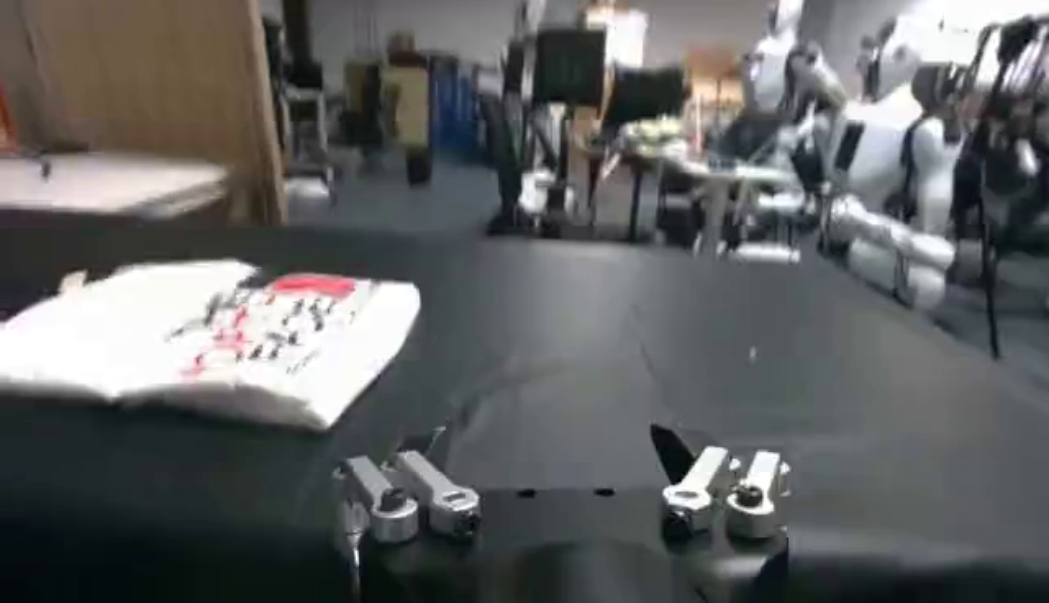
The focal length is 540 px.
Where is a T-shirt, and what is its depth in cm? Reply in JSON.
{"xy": [205, 338], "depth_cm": 41.4}
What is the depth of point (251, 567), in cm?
26.0
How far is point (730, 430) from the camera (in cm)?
39.1
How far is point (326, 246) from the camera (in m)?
0.733
